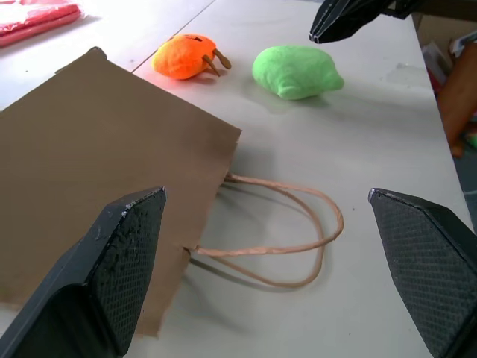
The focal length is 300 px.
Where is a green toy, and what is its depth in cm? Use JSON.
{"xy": [295, 72], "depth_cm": 32.8}
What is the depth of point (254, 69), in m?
0.35
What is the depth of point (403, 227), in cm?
8.1
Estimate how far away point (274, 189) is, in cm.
25.7
